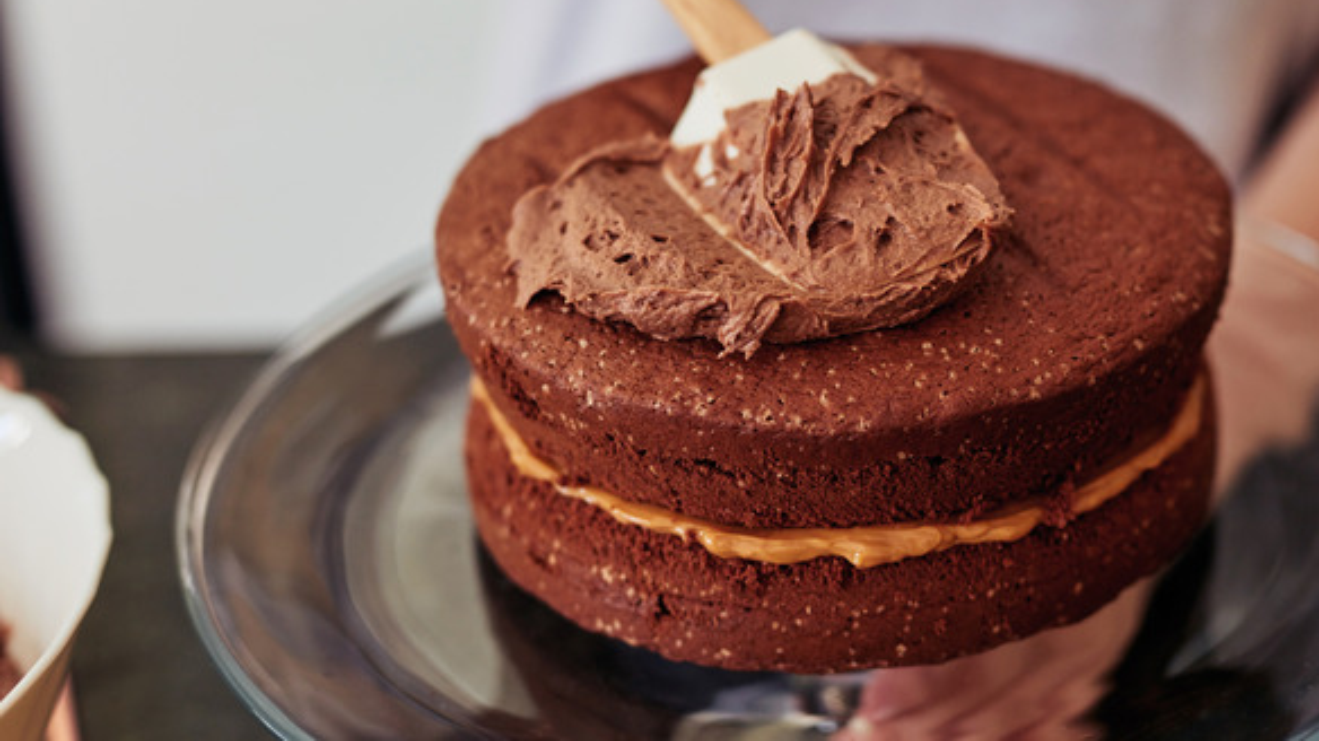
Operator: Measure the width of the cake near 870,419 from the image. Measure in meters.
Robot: 0.191
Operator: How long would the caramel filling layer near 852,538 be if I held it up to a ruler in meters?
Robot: 0.172
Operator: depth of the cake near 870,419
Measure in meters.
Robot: 0.599
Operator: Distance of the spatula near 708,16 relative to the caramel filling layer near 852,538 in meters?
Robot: 0.164
